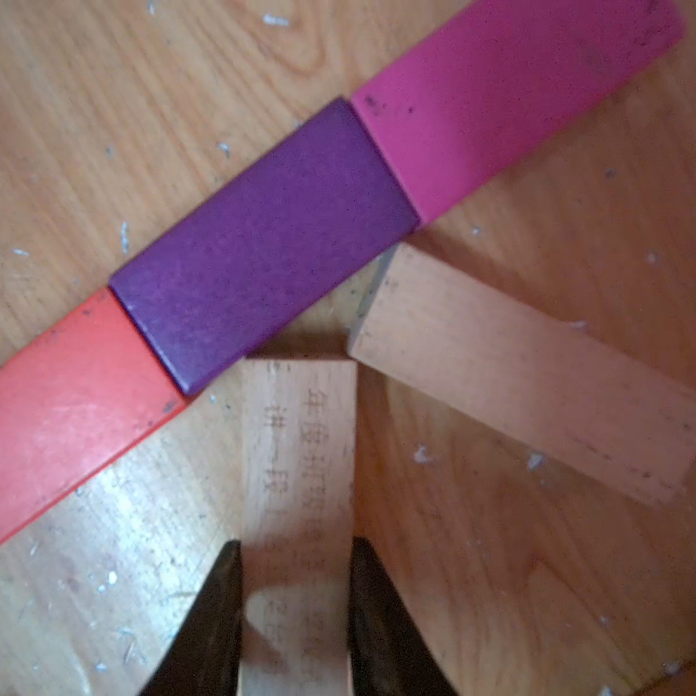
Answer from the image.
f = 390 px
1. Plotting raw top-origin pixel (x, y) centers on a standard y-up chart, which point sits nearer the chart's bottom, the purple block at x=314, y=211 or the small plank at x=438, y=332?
the purple block
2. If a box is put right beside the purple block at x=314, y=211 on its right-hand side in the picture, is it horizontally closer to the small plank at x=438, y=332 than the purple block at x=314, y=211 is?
yes
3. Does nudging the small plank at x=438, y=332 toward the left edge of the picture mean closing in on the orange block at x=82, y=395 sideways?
yes
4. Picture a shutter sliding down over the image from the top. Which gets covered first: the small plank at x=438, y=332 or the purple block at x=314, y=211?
the purple block
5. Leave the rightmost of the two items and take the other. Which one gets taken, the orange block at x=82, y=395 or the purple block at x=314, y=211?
the orange block
